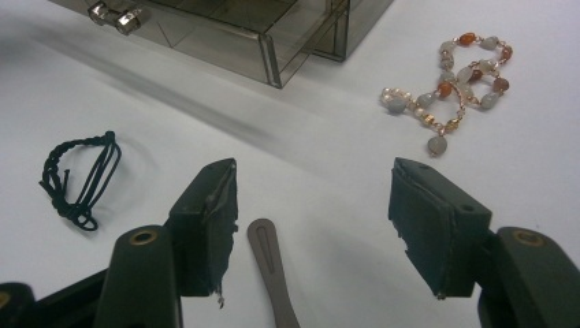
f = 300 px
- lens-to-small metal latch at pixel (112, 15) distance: 17.3 cm
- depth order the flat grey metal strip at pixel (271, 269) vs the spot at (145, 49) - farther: The spot at (145, 49)
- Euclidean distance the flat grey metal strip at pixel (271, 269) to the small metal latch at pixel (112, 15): 17.0 cm
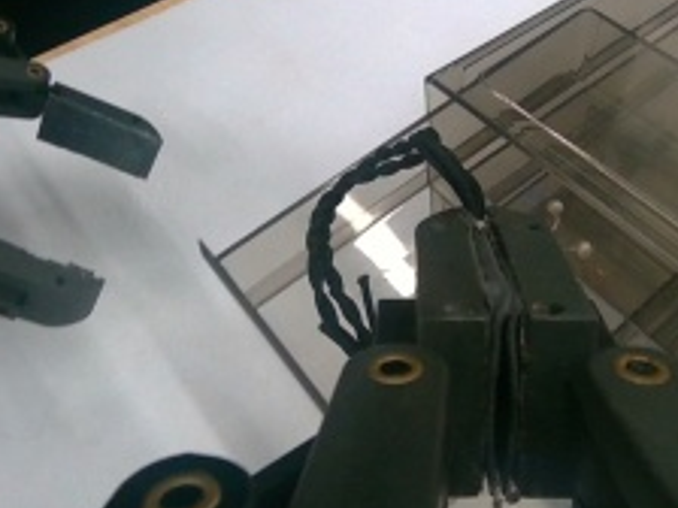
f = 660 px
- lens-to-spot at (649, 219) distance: 13.7 cm
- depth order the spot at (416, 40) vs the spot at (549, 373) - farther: The spot at (416, 40)
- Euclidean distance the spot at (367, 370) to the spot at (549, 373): 2.2 cm
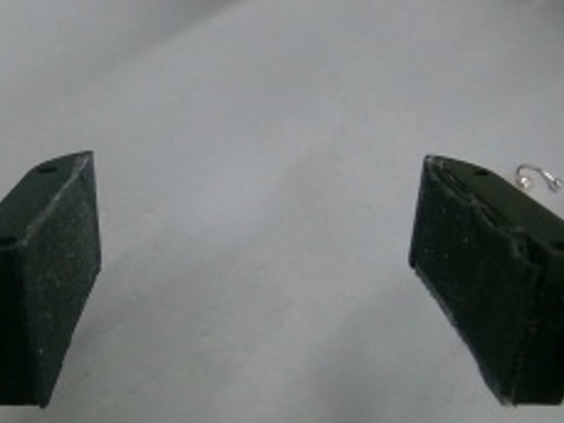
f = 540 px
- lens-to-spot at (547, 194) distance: 16.1 cm
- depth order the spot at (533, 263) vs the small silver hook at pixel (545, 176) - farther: The small silver hook at pixel (545, 176)
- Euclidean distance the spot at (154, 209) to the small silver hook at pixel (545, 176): 11.3 cm
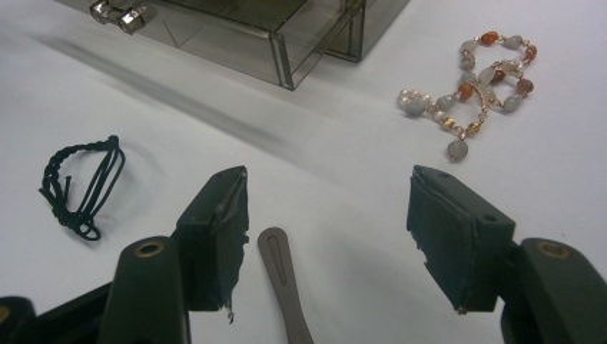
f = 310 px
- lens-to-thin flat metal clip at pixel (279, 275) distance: 12.9 cm
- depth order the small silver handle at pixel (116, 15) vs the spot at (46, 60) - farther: The spot at (46, 60)
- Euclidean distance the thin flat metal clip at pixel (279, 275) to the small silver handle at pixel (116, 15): 16.6 cm
